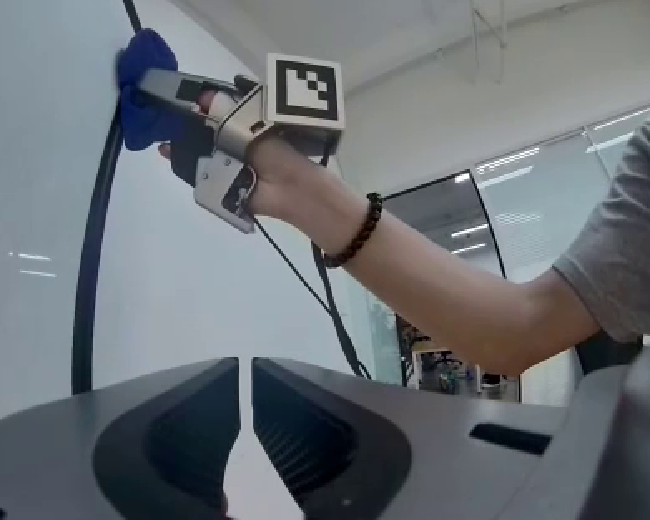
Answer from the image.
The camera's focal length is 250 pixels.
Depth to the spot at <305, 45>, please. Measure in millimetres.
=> 1602 mm.
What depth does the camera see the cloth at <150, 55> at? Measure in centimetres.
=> 14.5 cm.
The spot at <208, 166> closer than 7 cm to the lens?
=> No.
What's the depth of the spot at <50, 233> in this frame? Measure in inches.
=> 9.3 in.
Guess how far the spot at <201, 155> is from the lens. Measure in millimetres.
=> 203 mm.
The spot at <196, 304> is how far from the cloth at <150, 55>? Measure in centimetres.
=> 48.4 cm.
